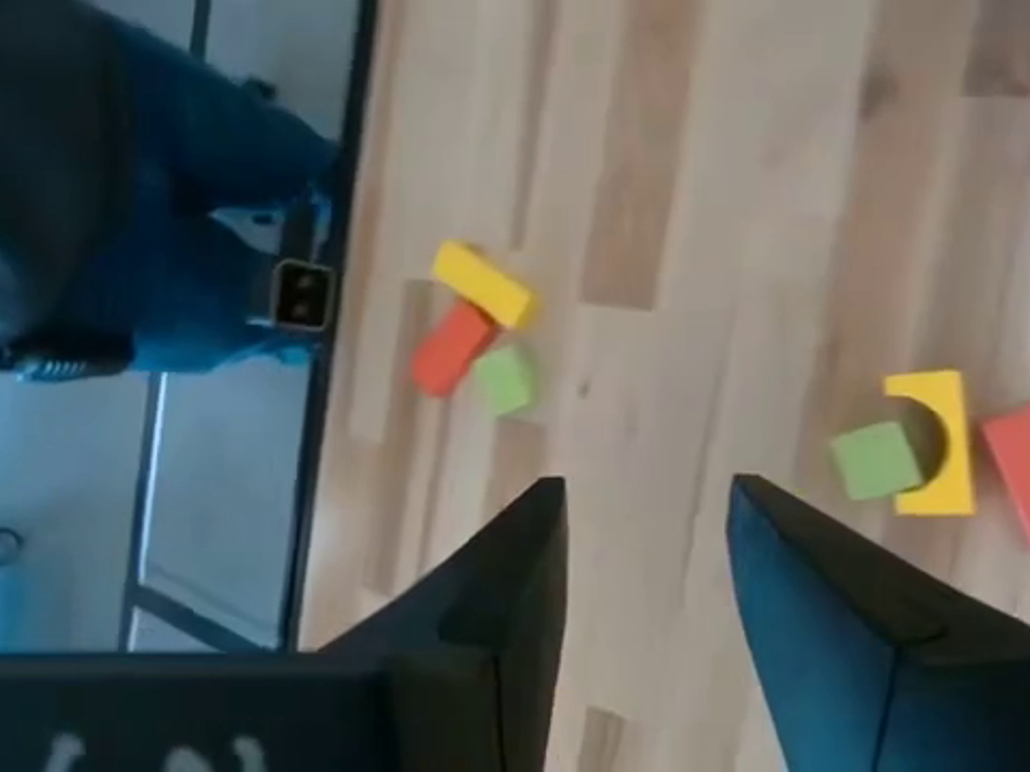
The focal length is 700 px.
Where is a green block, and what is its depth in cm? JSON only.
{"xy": [876, 459], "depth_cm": 30.5}
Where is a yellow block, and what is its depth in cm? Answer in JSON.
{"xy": [465, 269], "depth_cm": 42.4}
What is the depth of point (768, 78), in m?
0.357
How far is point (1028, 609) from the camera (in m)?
0.304
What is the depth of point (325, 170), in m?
0.489
